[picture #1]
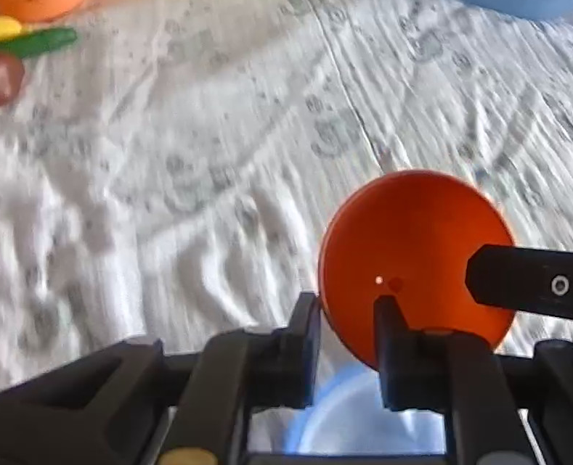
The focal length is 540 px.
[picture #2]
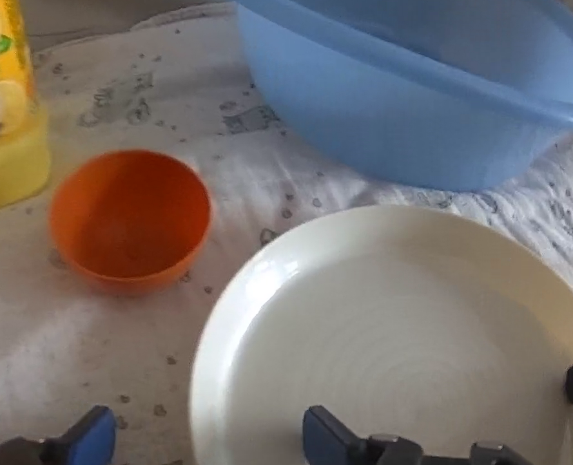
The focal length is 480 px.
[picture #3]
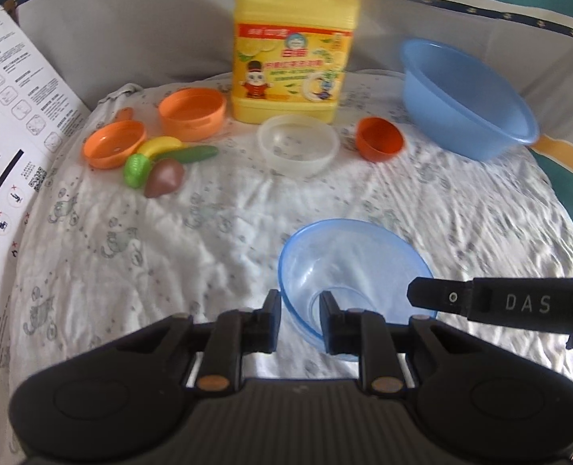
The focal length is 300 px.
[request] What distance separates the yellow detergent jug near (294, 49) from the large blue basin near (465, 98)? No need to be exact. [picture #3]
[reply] About 396 mm.
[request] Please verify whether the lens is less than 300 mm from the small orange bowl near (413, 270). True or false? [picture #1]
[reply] true
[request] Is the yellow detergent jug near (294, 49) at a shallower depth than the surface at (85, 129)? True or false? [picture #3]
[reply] true
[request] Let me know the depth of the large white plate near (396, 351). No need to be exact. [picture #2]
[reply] About 195 mm.
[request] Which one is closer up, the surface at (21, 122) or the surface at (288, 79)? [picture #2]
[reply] The surface at (21, 122) is nearer the lens.
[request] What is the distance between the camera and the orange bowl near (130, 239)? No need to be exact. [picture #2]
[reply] Around 208 mm.
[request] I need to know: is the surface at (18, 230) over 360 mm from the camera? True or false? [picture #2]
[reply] false
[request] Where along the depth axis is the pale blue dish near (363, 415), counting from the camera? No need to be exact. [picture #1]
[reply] It's 241 mm away.
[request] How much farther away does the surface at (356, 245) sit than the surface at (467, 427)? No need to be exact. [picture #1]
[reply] It's 87 mm deeper.
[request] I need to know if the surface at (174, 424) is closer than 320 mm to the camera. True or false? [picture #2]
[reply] true
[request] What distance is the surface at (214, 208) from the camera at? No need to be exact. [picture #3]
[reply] 300 mm, roughly.
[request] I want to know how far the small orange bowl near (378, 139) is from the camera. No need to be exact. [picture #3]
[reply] Around 369 mm.
